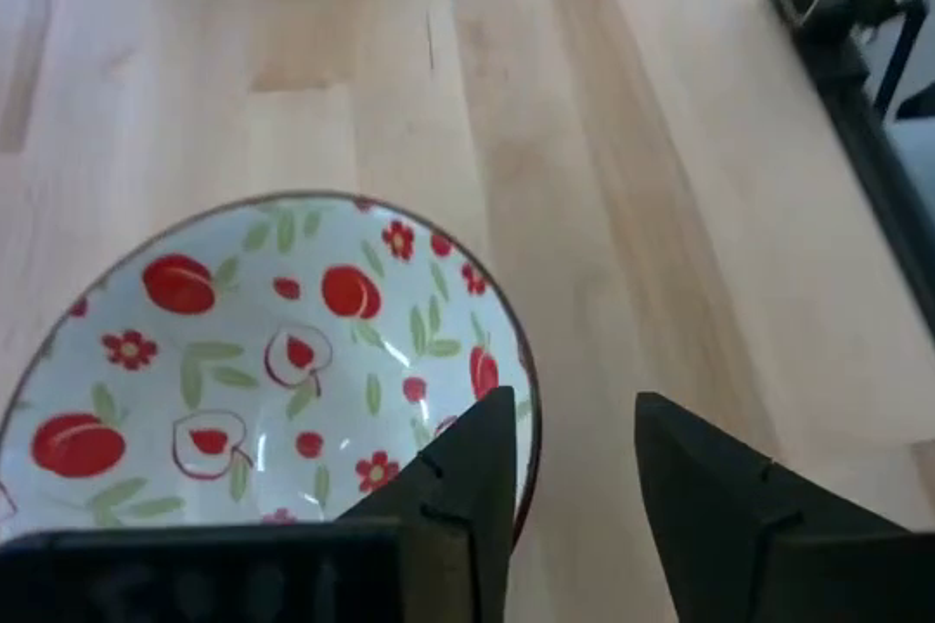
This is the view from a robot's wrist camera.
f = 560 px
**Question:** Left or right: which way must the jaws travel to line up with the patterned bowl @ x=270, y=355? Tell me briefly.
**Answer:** Going by the photo, left.

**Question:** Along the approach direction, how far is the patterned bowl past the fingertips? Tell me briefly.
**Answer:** Close to 6.0 cm.

